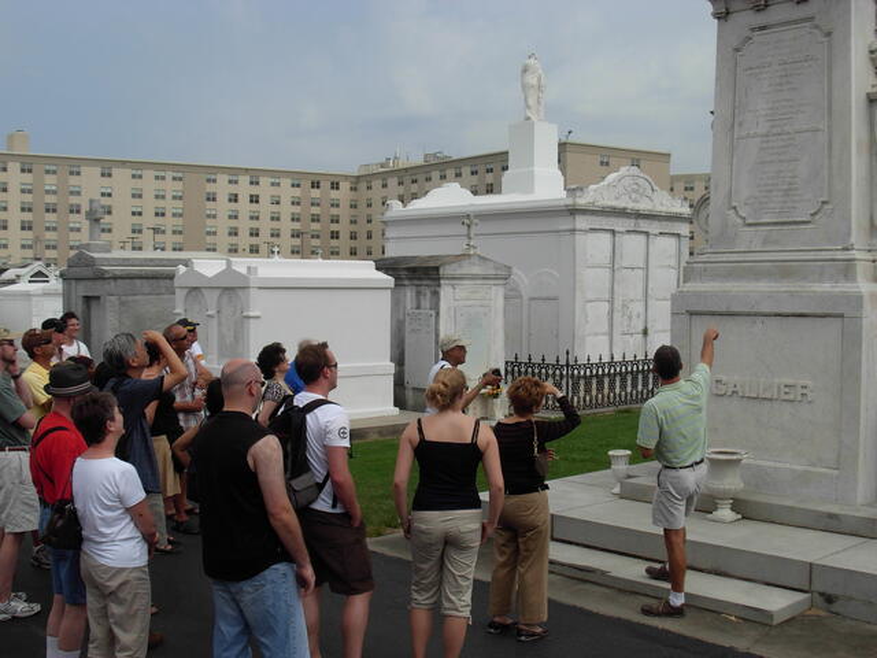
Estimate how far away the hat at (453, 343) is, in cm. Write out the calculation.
Edges: (439, 347), (468, 342)
Physical span ≈ 25.0 cm
Apparent span = √((468 - 439)² + (347 - 342)²) = 29 px
Focal length ≈ 1140 px
Depth = focal length · physical span / apparent span = 1140 · 25.0 / 29 = 982.8 cm
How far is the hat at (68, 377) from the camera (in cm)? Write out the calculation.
Edges: (44, 386), (92, 386)
Physical span ≈ 24.8 cm
Apparent span = 92 - 44 = 48 px
Depth = focal length · physical span / apparent span = 1140 · 24.8 / 48 = 589.0 cm
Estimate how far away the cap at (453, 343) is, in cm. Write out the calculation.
Edges: (439, 347), (468, 343)
Physical span ≈ 24.9 cm
Apparent span = √((468 - 439)² + (347 - 343)²) = 29 px
Depth = focal length · physical span / apparent span = 1140 · 24.9 / 29 = 978.8 cm
